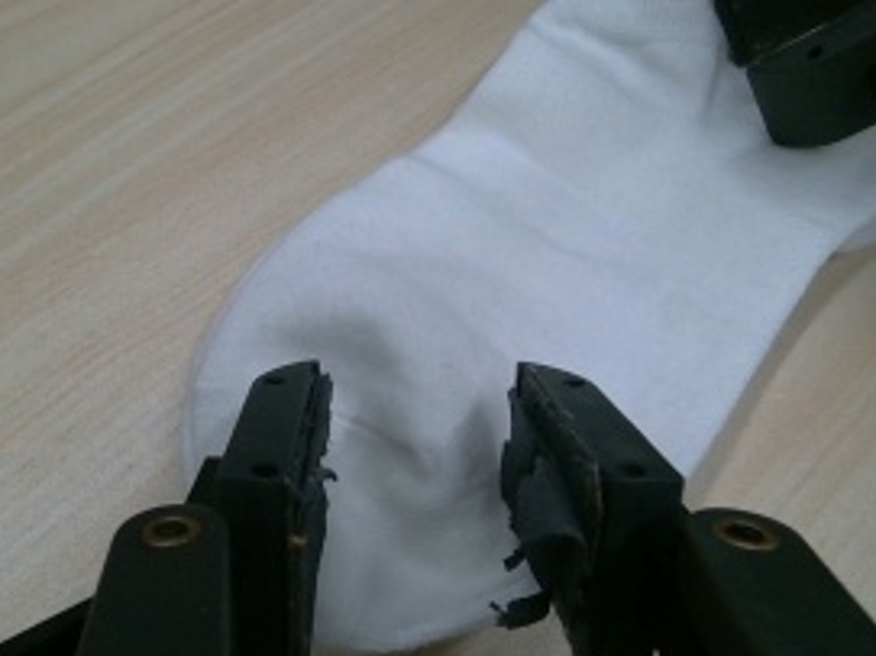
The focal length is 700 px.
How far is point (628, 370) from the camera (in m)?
0.129
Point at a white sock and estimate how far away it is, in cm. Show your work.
Pixel: (599, 234)
Edge pixels: (421, 147), (699, 458)
Span in pixels = sqrt((699 - 421)^2 + (458 - 147)^2) = 417 px
True span: about 8.8 cm
Distance = focal length * true span / span in pixels = 700 * 8.8 / 417 = 14.8 cm
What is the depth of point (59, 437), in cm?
12.1
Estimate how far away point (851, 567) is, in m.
0.122
